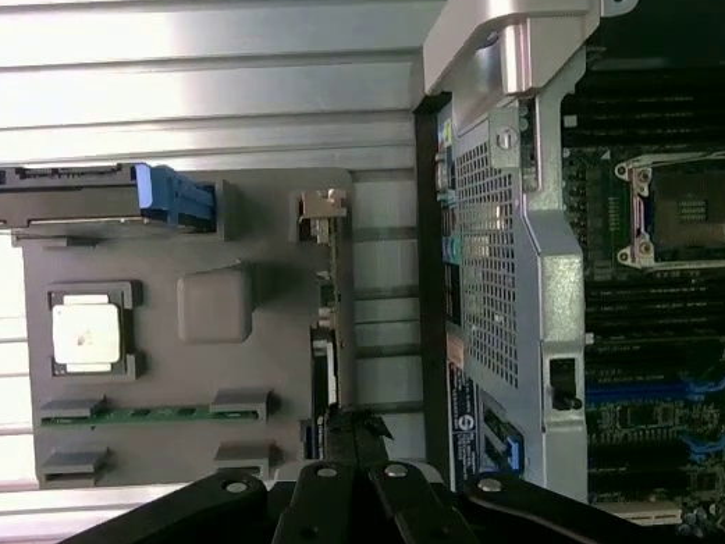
Point 600,213 and point 217,369: distance? Report lengths in cm. A rough figure will do. Digits only.

27

What depth would a depth sensor at the camera report for point 217,369? Report lengths in cm. A rough figure will do. Digits only.

36

Now find how far point 610,374 is from point 689,66. Report lengths in cm. A rough figure will do. Digits only.

21

Taking depth into account, what's the distance between point 54,306 and point 672,169? Report lengths in cm. A rough figure will do. Digits only.

41

How far from the camera would you say point 610,374 is? Report lengths in cm. A rough figure will do. Digits only.

37

